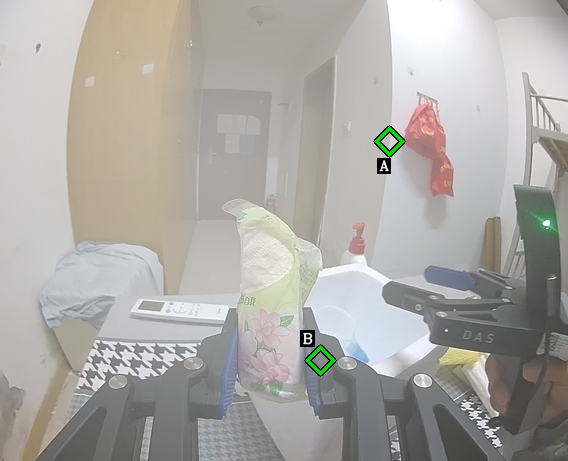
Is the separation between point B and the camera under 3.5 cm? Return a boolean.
false

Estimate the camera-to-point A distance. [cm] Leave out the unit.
136

